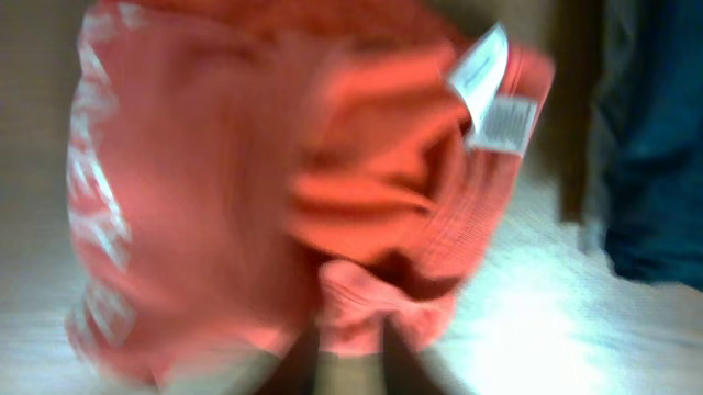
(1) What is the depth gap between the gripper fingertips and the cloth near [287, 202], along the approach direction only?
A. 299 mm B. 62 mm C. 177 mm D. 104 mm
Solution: D. 104 mm
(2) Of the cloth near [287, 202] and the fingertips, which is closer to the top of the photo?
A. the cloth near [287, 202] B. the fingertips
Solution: A. the cloth near [287, 202]
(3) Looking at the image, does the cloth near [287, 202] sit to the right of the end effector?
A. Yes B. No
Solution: B. No
